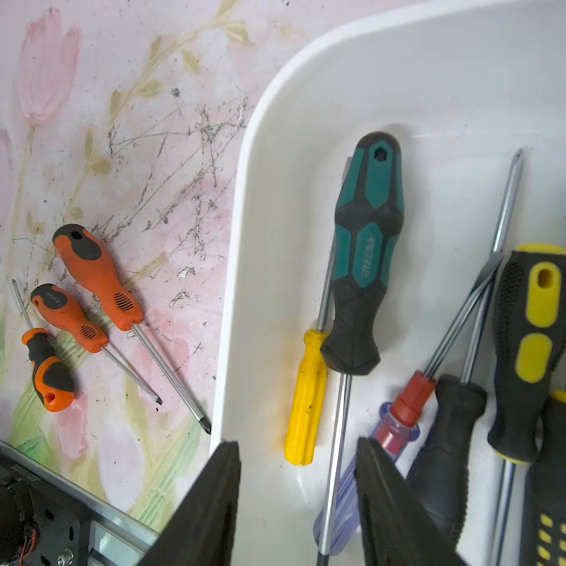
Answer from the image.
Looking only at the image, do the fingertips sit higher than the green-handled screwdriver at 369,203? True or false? false
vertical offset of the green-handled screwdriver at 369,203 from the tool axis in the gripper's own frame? 5.1 centimeters up
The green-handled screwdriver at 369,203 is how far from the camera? 14.5 centimeters
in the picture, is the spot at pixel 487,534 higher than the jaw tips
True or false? false
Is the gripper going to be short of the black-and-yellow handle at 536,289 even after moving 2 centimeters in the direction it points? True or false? true
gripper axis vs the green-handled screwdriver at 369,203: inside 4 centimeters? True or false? false
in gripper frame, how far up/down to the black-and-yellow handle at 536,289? 2.9 centimeters up
